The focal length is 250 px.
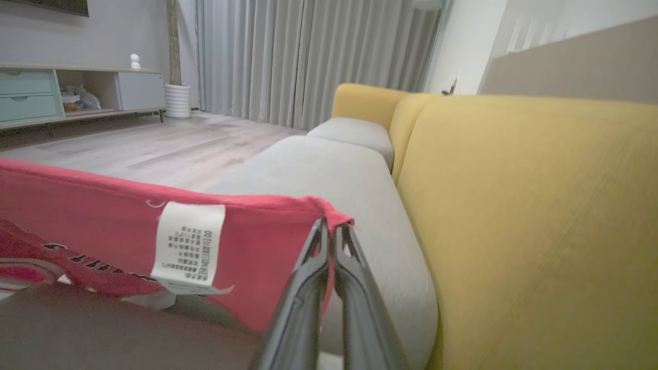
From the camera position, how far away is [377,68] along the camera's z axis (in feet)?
9.86

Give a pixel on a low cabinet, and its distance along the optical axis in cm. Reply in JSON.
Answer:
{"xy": [52, 92], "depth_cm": 156.4}

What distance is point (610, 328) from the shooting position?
283 mm

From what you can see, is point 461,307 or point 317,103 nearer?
point 461,307

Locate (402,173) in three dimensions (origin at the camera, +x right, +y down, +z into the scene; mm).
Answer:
(361, -156, 1252)

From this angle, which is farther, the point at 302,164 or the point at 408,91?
the point at 408,91

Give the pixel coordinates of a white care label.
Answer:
[190,246]

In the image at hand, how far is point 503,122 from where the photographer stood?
44.4cm

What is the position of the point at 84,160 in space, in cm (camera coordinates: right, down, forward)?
(-148.3, -27.1, 147.5)

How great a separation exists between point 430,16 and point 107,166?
329.5 centimetres

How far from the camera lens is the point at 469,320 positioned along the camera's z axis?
38.5 centimetres

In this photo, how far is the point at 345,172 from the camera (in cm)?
82.4

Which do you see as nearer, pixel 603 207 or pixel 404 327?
pixel 603 207

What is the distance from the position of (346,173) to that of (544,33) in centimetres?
122.2

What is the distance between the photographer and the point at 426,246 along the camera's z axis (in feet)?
2.04

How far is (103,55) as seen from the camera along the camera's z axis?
2093 millimetres

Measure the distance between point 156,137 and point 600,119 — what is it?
2572 mm

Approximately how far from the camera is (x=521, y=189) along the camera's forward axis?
33.2cm

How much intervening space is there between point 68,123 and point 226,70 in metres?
1.84
